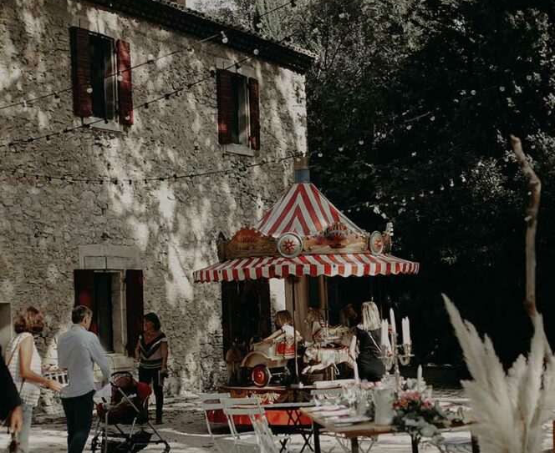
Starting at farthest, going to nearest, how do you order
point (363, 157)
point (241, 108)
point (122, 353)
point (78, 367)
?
point (363, 157)
point (241, 108)
point (122, 353)
point (78, 367)

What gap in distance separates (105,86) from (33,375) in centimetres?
935

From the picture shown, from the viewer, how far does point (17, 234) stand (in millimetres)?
14650

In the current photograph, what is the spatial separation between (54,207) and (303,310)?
5.16 m

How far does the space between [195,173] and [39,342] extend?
15.7 ft

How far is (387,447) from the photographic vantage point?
10.4m

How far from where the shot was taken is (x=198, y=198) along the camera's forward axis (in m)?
18.3

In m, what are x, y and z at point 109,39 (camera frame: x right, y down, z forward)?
(-2.66, -2.98, 16.38)

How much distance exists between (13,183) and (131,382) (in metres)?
5.82

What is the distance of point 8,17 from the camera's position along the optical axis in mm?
14706

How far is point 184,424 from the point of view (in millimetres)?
13398

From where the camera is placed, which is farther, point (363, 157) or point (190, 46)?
point (363, 157)

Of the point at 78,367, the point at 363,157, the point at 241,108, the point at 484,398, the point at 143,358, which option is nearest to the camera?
the point at 484,398

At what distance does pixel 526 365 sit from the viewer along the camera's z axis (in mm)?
5154

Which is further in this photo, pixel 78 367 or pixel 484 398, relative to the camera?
pixel 78 367

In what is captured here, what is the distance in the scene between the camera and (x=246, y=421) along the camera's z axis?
12142mm

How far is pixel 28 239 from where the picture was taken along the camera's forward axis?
584 inches

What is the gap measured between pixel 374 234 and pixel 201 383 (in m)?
5.81

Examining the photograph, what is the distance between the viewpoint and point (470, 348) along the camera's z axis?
184 inches

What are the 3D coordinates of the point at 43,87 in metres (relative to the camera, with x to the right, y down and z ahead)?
(-3.43, -2.05, 15.18)

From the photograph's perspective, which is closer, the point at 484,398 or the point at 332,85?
the point at 484,398

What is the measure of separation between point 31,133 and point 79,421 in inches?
277

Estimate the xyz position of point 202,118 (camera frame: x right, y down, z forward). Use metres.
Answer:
(-1.34, -1.96, 18.46)
